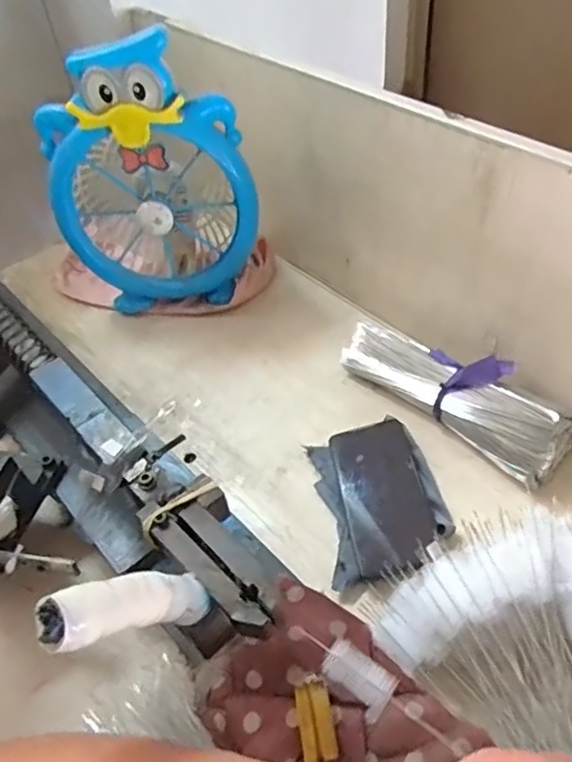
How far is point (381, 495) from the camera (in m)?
0.543
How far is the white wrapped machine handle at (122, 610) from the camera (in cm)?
29.0
